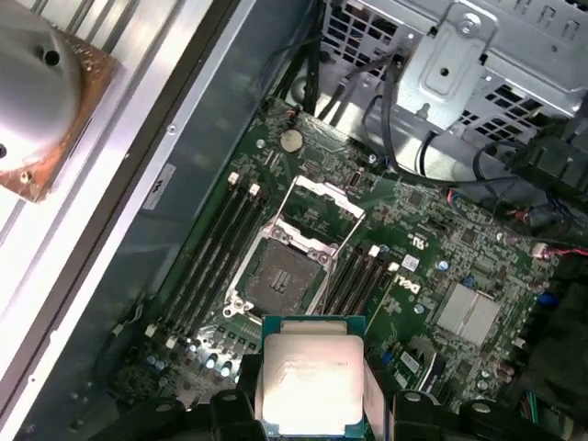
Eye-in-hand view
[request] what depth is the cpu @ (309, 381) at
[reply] 0.150 meters
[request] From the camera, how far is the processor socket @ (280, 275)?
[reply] 0.322 meters
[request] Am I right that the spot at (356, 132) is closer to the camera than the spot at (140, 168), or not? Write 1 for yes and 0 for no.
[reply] 0
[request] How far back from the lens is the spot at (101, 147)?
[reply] 0.348 meters
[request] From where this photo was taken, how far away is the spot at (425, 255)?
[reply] 0.326 meters
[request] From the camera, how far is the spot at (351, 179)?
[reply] 0.314 meters
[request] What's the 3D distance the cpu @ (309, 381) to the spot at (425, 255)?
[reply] 0.212 meters
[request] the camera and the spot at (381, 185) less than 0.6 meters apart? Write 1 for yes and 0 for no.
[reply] 1
